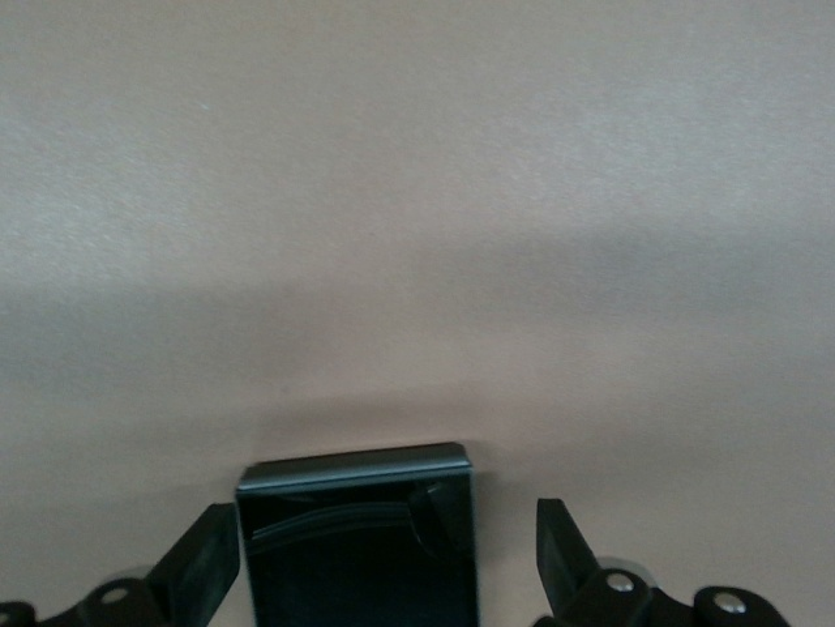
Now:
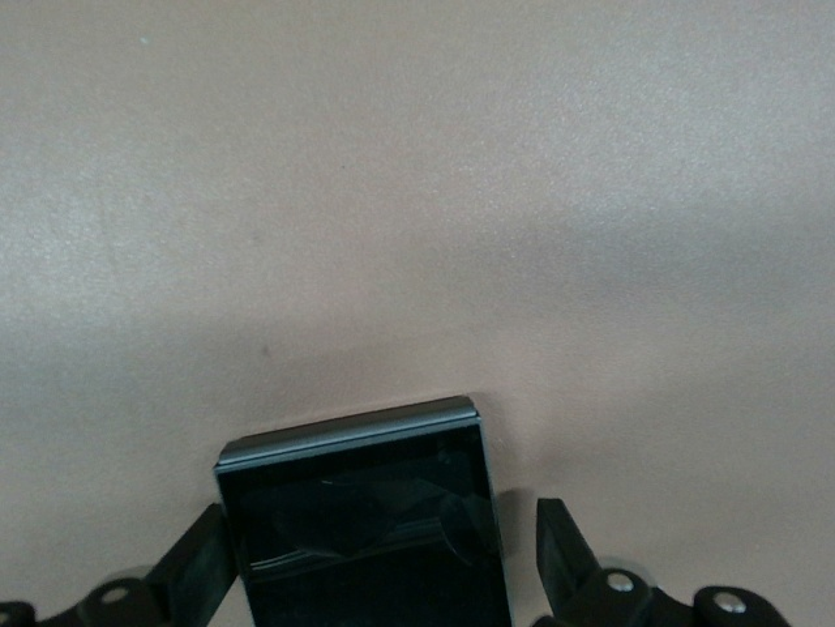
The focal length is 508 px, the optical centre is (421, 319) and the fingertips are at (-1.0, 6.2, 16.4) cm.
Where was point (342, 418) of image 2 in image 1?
[348, 454]
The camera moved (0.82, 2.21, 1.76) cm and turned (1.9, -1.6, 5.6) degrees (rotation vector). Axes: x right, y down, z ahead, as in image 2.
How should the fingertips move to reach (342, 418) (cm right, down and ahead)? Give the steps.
Match in image 1: (348, 454)
Lens distortion: small
Without the rotation = (348, 454) rotated by (-1.9, 1.6, -5.6) degrees = (376, 478)
Disparity in y = 478 − 418 = 60 px
Pixels from centre = 478 − 319 = 159 px
Depth = (focal length × move down − pixels from centre × move ahead) ÷ disparity = (508 × 2.21 − 159 × 1.76) ÷ 60 = (1122.68 − 279.84) ÷ 60 = 842.84 ÷ 60 = 14.0 cm
Right of the camera = (x − centre x) × depth ÷ focal length = (342 − 421) × 14.0 ÷ 508 = -2.2 cm
Down from the camera = (y − centre y) × depth ÷ focal length = (418 − 319) × 14.0 ÷ 508 = 2.7 cm
Offset = (right, down, depth) − fingertips = (-2.2, 2.7, 14.0) − (-1.0, 6.2, 16.4) = (-1.2, -3.5, -2.4) cm
Would closing now pinch that exact spot? no
